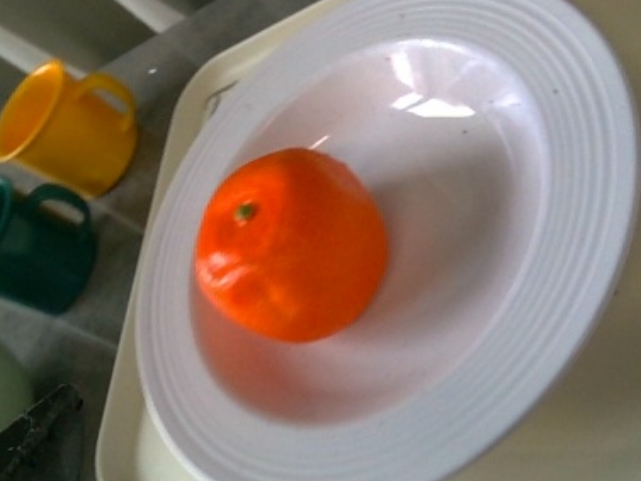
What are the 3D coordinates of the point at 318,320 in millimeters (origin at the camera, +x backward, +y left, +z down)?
(-247, 1, 29)

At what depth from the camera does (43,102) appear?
1.470 feet

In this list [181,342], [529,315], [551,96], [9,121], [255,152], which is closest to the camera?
[529,315]

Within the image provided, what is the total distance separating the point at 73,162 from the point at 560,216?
1.080 ft

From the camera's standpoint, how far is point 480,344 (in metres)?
0.20

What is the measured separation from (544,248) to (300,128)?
0.519 feet

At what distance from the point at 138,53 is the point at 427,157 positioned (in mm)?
323

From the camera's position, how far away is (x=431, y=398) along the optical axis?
0.679 ft

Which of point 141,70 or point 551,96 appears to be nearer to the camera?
point 551,96

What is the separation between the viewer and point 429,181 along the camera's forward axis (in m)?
0.28

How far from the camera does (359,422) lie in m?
0.22

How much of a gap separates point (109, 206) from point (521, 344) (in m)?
0.33

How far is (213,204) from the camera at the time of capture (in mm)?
260

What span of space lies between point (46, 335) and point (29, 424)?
1.221 ft

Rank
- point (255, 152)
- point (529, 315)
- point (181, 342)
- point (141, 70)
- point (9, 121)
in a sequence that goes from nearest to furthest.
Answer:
1. point (529, 315)
2. point (181, 342)
3. point (255, 152)
4. point (9, 121)
5. point (141, 70)

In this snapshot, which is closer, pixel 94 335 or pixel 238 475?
pixel 238 475

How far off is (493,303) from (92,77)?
308 mm

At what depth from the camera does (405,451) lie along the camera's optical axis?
202mm

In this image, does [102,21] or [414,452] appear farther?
[102,21]

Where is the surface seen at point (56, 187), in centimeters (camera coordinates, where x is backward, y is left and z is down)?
(-40.6, 15.9, -3.2)

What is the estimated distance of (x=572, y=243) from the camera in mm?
197

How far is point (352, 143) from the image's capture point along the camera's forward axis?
0.32 metres

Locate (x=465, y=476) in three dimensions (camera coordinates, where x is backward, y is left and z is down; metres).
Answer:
(-0.217, -0.047, 0.076)
